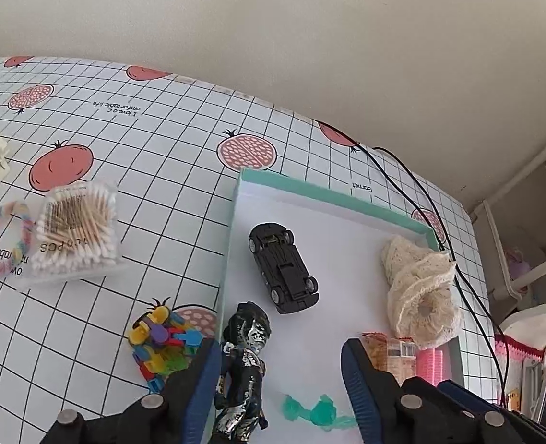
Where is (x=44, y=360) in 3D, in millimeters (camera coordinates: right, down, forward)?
(-160, 87, 141)

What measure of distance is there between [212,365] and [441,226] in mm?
393

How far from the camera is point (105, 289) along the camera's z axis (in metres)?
0.188

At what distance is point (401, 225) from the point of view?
311mm

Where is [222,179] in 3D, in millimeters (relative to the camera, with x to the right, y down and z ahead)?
(-49, -43, 285)

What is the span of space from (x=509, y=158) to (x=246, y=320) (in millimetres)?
559

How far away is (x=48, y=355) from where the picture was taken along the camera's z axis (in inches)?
5.68

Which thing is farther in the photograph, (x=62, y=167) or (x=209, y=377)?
(x=62, y=167)

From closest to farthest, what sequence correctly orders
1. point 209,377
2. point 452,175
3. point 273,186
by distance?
1. point 209,377
2. point 273,186
3. point 452,175

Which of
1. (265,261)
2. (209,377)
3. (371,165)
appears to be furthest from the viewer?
(371,165)

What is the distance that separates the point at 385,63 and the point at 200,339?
438 mm

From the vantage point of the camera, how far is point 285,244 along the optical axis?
0.230 metres

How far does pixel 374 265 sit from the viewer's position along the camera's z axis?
28.0 centimetres

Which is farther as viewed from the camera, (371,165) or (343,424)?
(371,165)

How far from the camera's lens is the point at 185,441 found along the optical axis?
0.059 meters

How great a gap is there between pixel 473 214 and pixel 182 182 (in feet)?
1.848

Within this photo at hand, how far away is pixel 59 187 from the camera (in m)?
0.188

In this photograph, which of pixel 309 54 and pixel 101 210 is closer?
pixel 101 210

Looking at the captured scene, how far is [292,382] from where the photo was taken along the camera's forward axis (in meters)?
0.190

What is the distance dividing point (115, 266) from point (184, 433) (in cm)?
14.7

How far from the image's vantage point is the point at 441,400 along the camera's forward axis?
0.114 metres

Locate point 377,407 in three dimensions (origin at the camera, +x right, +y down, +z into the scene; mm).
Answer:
(29, 50, 66)

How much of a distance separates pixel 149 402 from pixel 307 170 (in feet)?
0.977
